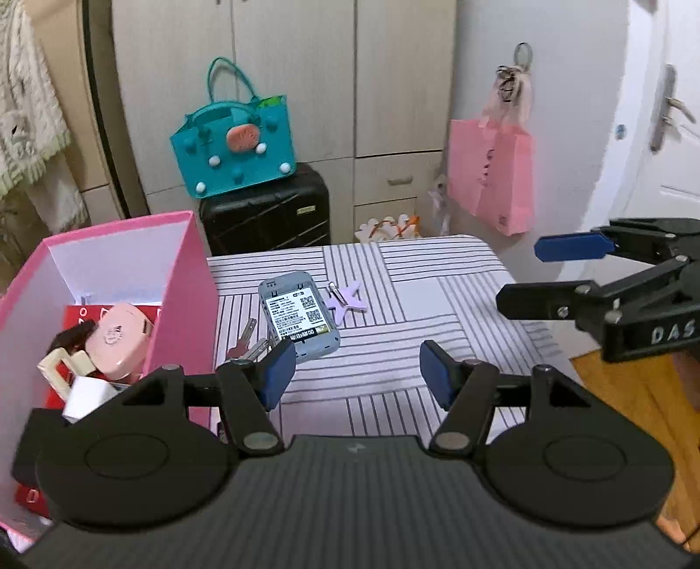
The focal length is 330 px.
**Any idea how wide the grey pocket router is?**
61 mm

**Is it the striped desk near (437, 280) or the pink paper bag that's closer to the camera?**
The striped desk

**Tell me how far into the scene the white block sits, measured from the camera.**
183 mm

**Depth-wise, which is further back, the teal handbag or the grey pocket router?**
The teal handbag

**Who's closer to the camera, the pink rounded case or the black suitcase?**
The pink rounded case

